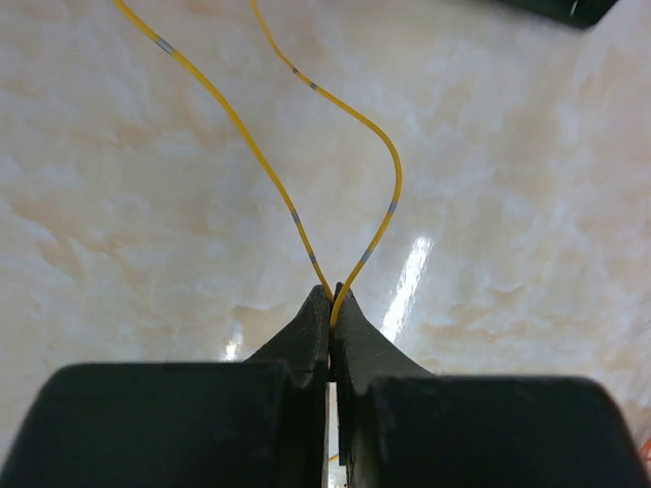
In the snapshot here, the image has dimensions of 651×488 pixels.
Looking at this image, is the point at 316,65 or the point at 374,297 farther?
the point at 374,297

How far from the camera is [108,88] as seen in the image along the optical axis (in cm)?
19.5

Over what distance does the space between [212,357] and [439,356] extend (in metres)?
0.14

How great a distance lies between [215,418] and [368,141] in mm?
201

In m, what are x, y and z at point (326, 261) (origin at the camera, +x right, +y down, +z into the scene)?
(-0.003, 0.010, 0.227)

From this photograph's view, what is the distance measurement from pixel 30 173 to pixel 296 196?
13.4cm

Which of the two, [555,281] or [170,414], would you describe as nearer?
[170,414]

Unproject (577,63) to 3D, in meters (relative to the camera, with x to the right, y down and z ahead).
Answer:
(0.141, -0.104, 0.225)

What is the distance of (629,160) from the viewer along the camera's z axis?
24.1 centimetres

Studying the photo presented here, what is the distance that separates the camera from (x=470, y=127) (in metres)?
0.22

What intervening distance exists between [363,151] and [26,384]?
0.23 m

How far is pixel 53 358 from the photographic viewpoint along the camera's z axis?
21.6 centimetres

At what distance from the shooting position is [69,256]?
8.17 inches

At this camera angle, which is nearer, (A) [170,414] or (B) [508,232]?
(A) [170,414]

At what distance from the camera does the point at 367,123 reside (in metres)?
0.22

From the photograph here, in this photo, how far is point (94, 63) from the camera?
0.632 ft

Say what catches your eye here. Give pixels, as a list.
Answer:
- yellow cable [294, 217]

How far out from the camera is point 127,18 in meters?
0.19
